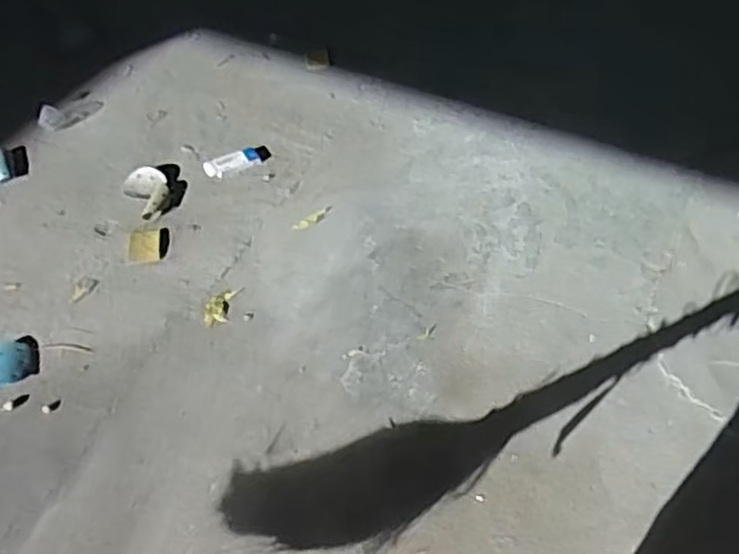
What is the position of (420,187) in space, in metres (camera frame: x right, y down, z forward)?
(0.143, -0.245, 1.926)

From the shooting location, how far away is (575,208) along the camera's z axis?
1830mm

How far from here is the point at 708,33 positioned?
1.899 m

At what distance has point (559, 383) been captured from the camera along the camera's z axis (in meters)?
1.530

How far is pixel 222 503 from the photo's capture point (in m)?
1.390

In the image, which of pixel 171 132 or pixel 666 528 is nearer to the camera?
pixel 666 528

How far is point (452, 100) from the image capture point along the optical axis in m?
2.155

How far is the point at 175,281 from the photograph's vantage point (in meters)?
1.759

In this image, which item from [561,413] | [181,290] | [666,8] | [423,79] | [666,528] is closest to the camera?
[666,528]

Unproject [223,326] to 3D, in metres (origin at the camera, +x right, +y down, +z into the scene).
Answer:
(-0.331, 0.115, 1.668)

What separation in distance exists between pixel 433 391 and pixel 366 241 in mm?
469

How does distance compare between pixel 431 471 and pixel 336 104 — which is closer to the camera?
pixel 431 471

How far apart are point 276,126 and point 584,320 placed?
1.069 metres

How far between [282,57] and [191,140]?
470 millimetres

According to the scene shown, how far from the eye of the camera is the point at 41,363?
1.618 m

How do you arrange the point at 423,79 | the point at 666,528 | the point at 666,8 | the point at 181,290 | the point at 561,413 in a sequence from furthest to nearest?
the point at 423,79, the point at 666,8, the point at 181,290, the point at 561,413, the point at 666,528

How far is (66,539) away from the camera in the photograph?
133.7 cm

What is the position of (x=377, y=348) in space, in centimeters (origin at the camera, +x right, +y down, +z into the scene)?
(2.2, 16.4, 161.9)

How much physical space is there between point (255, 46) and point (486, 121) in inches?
32.20

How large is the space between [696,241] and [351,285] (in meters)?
0.904

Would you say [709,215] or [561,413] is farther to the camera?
[709,215]

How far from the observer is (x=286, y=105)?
7.166 feet

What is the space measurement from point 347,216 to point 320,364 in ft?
1.462
